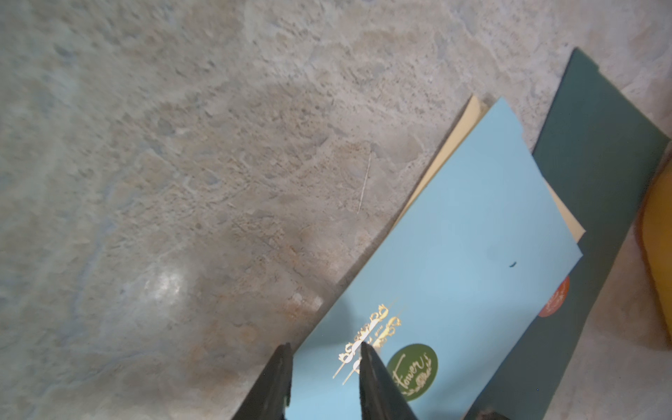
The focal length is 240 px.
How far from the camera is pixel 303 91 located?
8.1 centimetres

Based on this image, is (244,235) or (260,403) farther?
(244,235)

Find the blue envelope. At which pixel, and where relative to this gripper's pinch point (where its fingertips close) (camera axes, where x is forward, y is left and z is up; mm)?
[454, 254], offset (21, -62, 33)

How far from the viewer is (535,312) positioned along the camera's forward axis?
0.477 feet

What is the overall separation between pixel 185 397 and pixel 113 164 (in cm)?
8.3

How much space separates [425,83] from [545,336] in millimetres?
171

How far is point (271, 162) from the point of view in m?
0.083

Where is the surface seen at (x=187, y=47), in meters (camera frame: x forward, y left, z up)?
(0.069, 0.041, 0.047)

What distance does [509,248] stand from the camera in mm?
128

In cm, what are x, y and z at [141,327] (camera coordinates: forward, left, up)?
(8.1, 6.4, -3.5)

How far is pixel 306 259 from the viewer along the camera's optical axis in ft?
0.307

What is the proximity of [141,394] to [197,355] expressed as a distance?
22mm

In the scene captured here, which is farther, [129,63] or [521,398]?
[521,398]

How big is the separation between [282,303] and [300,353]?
2.4 cm

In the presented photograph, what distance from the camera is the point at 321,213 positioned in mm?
92

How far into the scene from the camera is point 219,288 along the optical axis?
8.6 cm

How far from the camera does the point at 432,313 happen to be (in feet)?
0.390

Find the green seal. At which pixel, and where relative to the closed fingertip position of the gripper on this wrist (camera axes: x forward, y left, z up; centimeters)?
[412,373], offset (2.7, -4.4, -2.5)

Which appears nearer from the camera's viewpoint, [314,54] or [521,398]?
[314,54]
